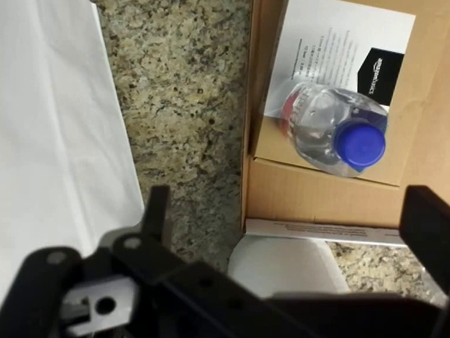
Work out how far the blue cap located at (358,137) is from the camera's viewpoint. Report lengths in cm.
roughly 27.8 cm
What's the actual width across the blue cap located at (358,137)? Report lengths in cm.
roughly 3.3 cm
